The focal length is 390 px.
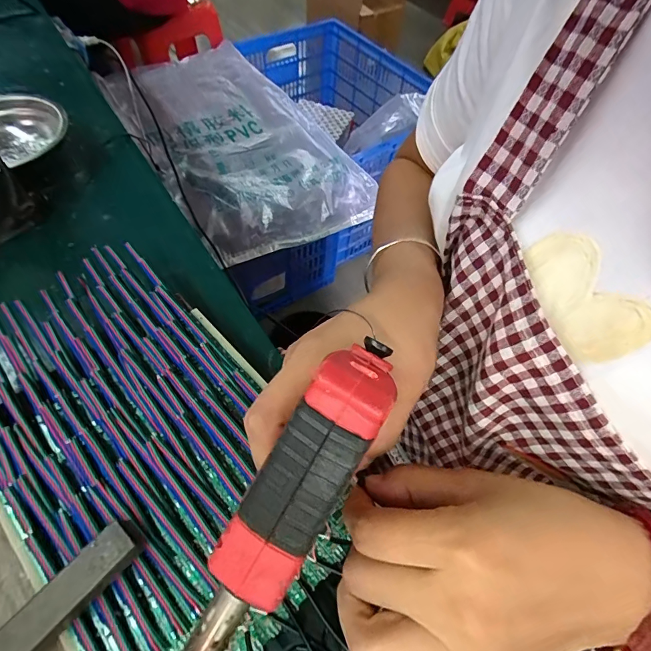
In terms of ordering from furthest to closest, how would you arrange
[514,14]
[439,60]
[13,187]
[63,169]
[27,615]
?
[439,60]
[63,169]
[13,187]
[514,14]
[27,615]

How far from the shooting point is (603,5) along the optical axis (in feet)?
0.53

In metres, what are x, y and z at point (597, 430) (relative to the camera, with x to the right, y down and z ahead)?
(0.125, 0.048, 0.179)

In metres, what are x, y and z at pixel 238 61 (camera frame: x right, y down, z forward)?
(-0.242, -0.733, 1.078)

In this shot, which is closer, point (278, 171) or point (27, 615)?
point (27, 615)

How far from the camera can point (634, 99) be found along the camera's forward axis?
0.16 meters

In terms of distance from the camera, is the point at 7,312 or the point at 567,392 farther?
the point at 7,312

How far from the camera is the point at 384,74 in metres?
1.31

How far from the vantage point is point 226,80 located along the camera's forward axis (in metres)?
1.04

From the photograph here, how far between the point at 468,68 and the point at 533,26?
0.274 ft

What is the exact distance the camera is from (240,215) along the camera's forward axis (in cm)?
78.8

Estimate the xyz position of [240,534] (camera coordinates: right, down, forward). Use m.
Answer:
(-0.027, 0.067, 0.125)

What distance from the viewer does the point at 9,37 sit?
536 mm

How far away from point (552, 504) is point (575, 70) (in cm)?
18.6

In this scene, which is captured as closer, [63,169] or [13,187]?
[13,187]

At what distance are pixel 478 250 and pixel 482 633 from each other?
170mm

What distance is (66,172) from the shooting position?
0.42 meters

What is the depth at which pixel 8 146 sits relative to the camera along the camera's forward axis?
42.8 centimetres

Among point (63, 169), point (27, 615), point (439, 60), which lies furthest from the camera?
point (439, 60)

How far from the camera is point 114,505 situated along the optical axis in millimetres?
225

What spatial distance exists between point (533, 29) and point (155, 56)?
144.2 centimetres

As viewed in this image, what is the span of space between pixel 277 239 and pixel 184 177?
240mm

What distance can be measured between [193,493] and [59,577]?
0.234ft
